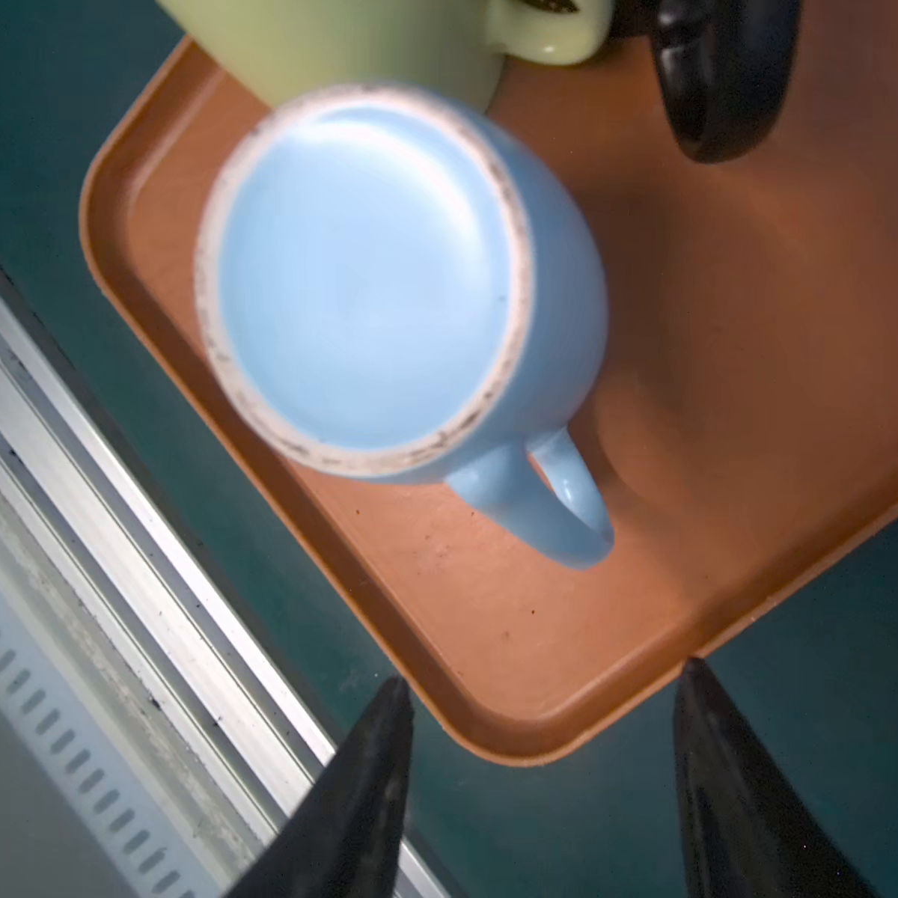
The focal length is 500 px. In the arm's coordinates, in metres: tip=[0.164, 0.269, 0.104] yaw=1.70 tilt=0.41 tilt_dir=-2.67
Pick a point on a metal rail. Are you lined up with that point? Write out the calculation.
Metal rail: pixel (51, 497)
Spot straight below the gripper: (555, 545)
Error right in the image ≈ -0.223 m
Error up in the image ≈ 0.008 m
Image right, in the arm's axes = (cos(yaw), sin(yaw)) = (cos(1.70), sin(1.70)) = (-0.129, 0.992)
Image up, in the arm's axes = (-sin(yaw), cos(yaw)) = (-0.992, -0.129)
Move = error right * image right + error up * image up = -0.223 * (-0.129, 0.992) + 0.008 * (-0.992, -0.129) = (0.021, -0.222) m
New position = tip + move = (0.164, 0.269) + (0.021, -0.222) = (0.185, 0.047) m
Length of the move = sqrt(0.021^2 + (-0.222)^2) = 0.223 m
Lined up (within 0.02 m)? 0.223 >= 0.02, so no
